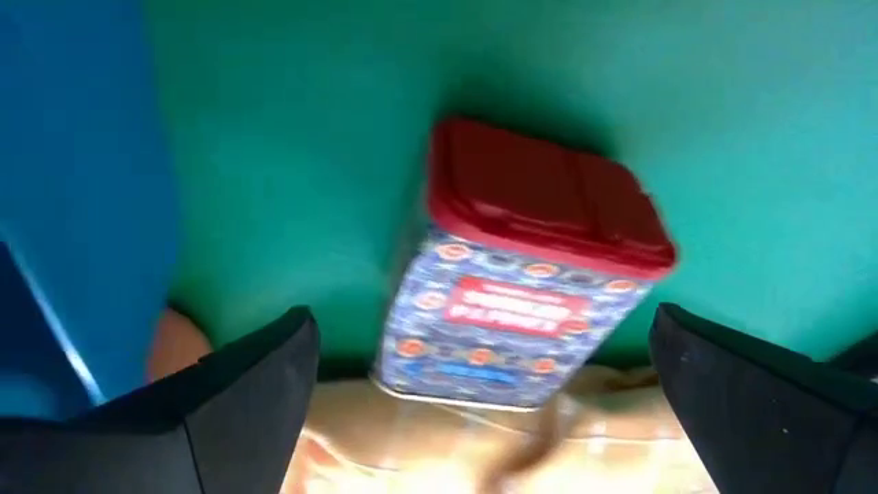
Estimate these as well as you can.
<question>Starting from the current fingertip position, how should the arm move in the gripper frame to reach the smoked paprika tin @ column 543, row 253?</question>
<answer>right 1.4 cm, up 1.9 cm, forward 0.2 cm</answer>
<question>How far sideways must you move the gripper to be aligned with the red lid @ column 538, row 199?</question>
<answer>right 1.4 cm</answer>
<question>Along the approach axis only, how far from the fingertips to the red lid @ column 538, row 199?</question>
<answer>1.2 cm</answer>
